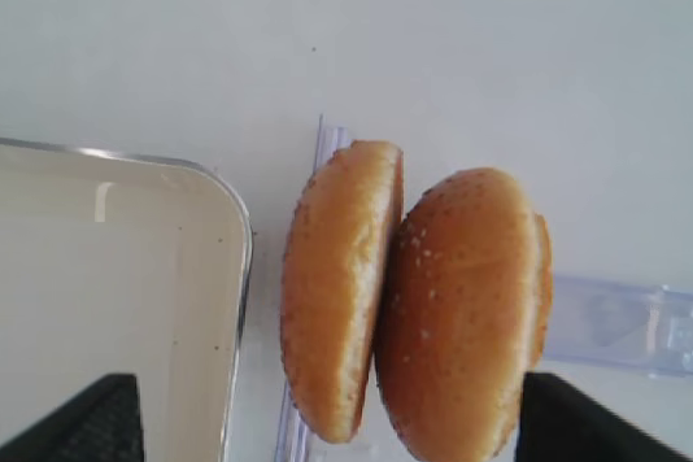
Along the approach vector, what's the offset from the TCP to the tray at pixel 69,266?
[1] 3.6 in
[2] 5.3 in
2
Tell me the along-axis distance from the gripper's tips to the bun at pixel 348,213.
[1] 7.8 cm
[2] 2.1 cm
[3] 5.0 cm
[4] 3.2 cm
3
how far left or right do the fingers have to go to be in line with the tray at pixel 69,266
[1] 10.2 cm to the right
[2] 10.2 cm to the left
2
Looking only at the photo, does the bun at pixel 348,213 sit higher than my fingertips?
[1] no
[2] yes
2
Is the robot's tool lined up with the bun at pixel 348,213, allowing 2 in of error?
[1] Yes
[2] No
1
